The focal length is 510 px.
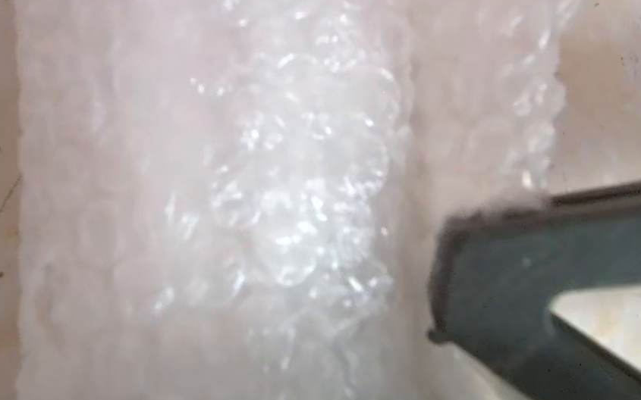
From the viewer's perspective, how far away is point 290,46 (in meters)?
0.074

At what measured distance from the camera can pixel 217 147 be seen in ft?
0.233

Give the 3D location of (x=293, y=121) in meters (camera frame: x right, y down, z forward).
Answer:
(-0.004, -0.011, 0.074)

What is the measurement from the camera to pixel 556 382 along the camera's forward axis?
78mm

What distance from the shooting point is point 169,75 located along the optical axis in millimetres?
70

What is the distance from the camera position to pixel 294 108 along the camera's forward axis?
0.074 meters

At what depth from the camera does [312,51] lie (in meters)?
0.075

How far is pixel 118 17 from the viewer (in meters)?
0.070

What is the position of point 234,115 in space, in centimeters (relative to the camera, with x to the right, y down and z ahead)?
(-1.2, -1.1, 7.2)

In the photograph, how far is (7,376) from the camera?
0.432ft

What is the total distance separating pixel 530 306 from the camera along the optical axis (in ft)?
0.253
